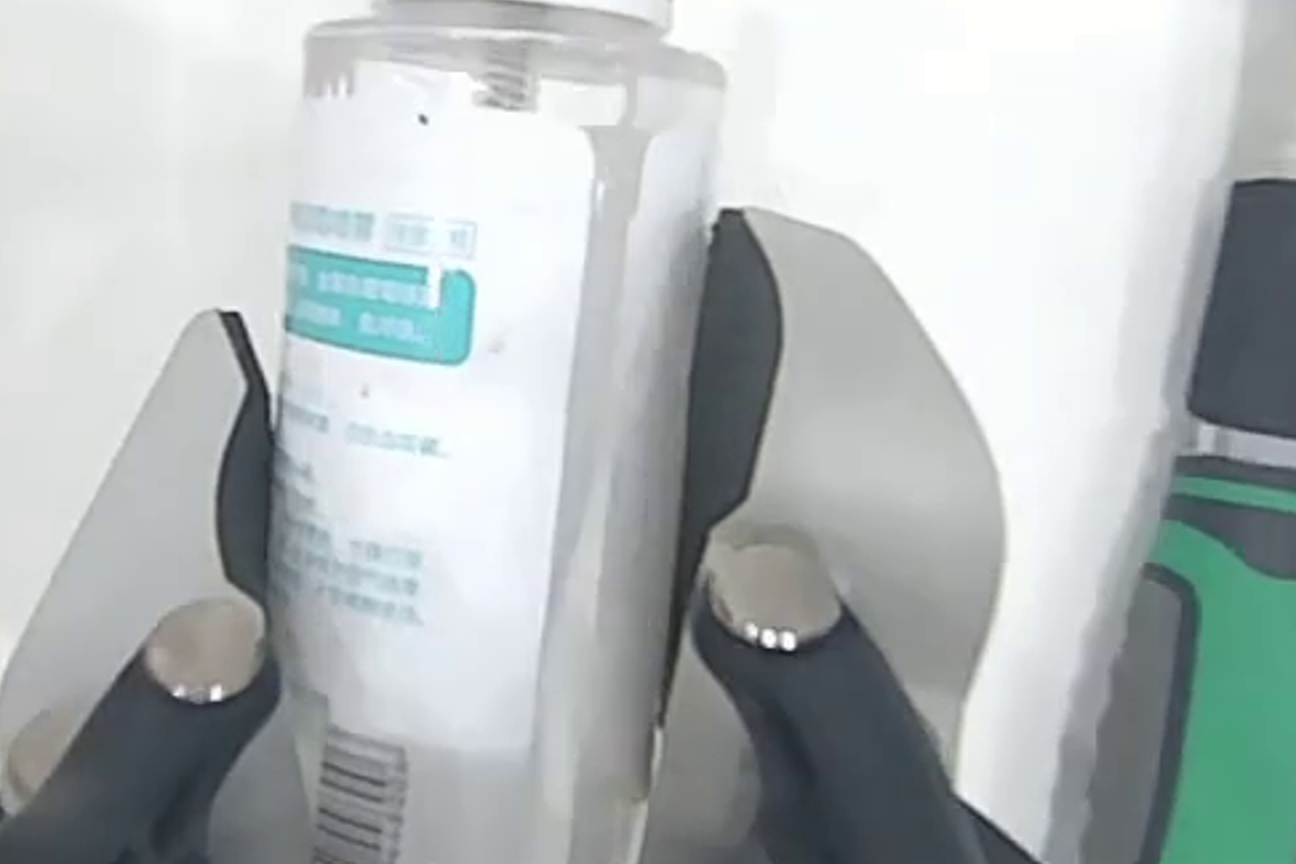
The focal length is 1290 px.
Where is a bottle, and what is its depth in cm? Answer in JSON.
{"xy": [510, 142], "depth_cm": 9.3}
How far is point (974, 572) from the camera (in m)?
0.091
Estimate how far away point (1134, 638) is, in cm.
17.8
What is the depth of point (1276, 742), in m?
0.165
